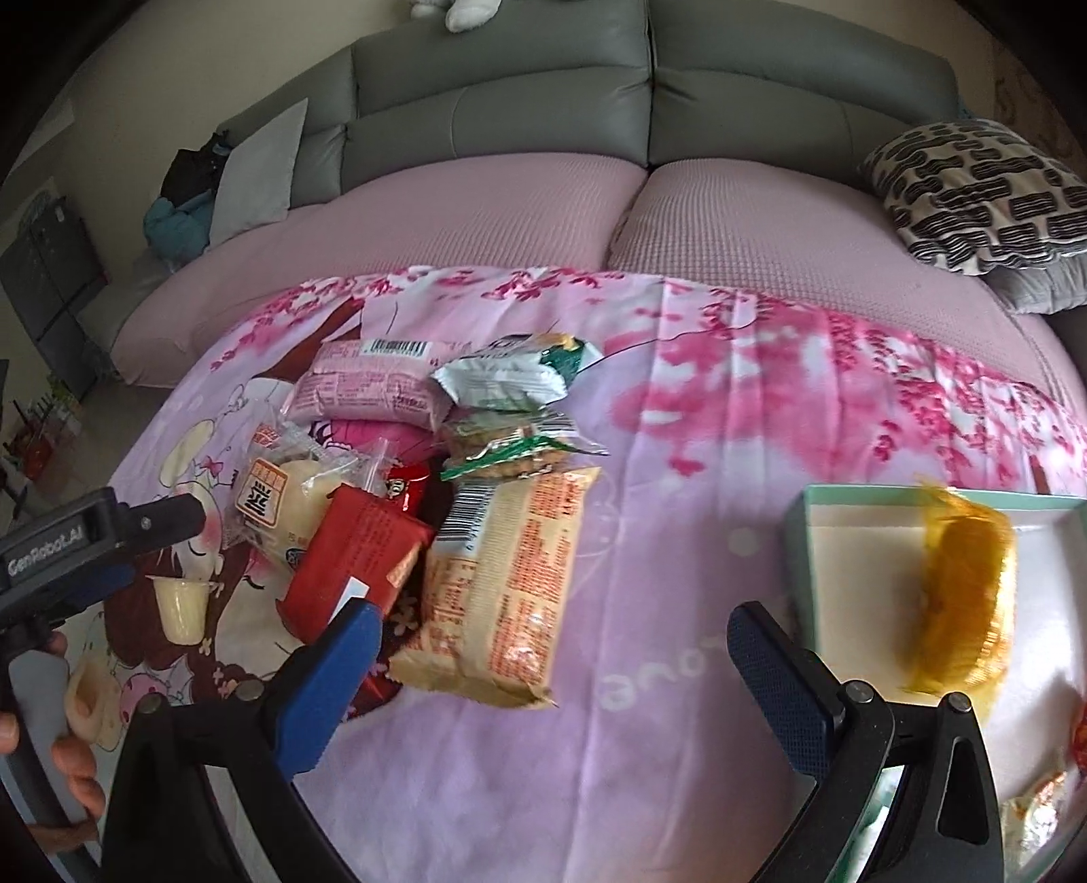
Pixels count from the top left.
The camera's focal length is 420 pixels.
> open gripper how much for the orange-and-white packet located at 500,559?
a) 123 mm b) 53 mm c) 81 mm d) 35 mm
b
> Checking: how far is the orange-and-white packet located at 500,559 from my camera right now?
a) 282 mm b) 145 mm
b
